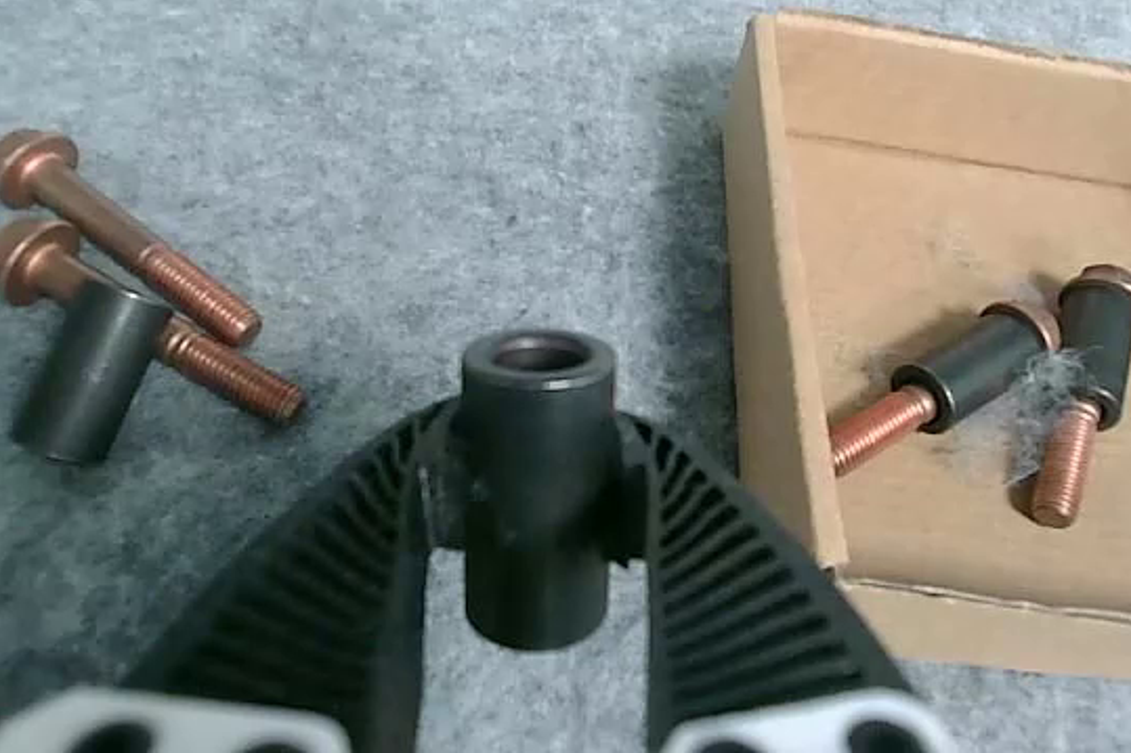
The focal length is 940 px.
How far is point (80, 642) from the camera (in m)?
0.165
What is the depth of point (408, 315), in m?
0.218
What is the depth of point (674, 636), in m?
0.085
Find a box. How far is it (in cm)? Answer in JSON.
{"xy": [918, 175], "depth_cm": 27.8}
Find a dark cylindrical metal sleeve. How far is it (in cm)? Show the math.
Pixel: (78, 397)
Endpoints: (50, 457), (129, 293)
Size in the image = sqrt((129 - 50)^2 + (457 - 293)^2) = 182 px
True size ≈ 3.3 cm
Depth = focal length * true size / size in the image = 940 * 3.3 / 182 = 17.0 cm
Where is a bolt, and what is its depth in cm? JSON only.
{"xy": [32, 164], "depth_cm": 21.3}
